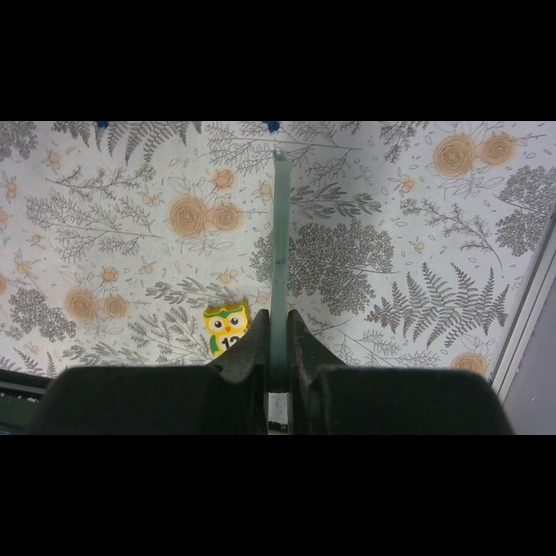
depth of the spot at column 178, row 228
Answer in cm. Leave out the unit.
31.0
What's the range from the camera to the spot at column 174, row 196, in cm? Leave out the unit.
30.2
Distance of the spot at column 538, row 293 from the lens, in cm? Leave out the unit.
31.3
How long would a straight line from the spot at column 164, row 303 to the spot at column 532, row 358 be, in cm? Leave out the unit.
45.4
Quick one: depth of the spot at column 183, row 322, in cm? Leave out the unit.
33.4
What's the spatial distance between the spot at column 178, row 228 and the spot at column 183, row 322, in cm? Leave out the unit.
10.9
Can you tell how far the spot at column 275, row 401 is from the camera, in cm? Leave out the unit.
35.4
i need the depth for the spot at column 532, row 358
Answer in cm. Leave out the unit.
34.8
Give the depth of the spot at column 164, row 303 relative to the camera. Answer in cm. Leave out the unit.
33.0
